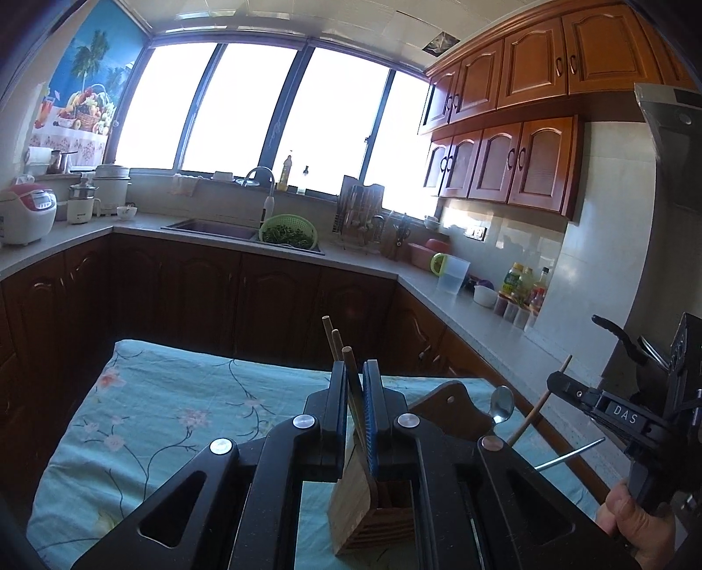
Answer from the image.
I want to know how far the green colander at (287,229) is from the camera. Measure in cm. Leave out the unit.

137.6

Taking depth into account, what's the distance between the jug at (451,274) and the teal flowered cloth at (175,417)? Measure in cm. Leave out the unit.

120.1

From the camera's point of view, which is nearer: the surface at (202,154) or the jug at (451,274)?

jug at (451,274)

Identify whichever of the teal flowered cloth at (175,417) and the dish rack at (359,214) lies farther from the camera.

dish rack

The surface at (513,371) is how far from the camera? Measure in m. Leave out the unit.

0.537

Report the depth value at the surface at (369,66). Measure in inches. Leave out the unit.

56.7

